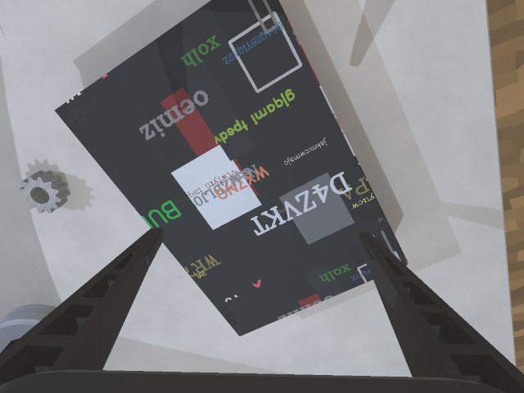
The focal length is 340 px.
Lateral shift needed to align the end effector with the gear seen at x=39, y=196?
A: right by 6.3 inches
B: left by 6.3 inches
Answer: B
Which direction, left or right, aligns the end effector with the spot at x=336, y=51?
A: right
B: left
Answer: A
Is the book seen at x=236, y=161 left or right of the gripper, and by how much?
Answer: left by 0.6 inches
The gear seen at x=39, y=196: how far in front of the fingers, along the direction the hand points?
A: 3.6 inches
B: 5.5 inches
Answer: A
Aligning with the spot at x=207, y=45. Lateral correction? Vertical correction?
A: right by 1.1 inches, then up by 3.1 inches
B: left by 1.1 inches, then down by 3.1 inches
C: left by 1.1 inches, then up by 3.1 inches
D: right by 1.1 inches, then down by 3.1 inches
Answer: C
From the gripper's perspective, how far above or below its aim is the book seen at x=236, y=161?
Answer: up by 0.6 inches
